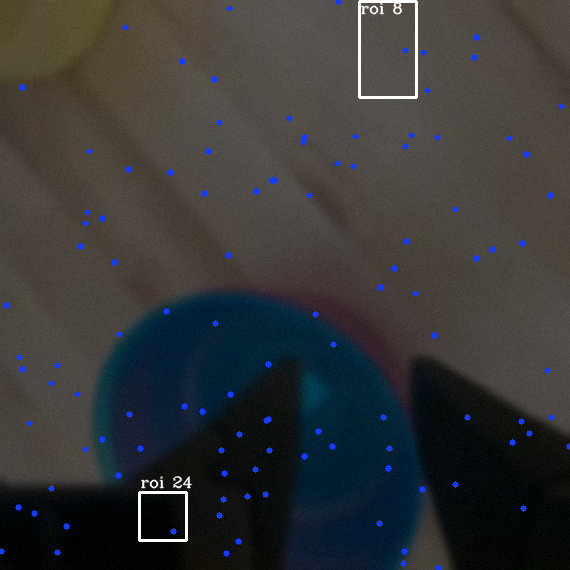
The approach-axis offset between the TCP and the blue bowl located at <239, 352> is 9.2 cm.
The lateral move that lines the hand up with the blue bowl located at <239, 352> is 4.1 cm left.
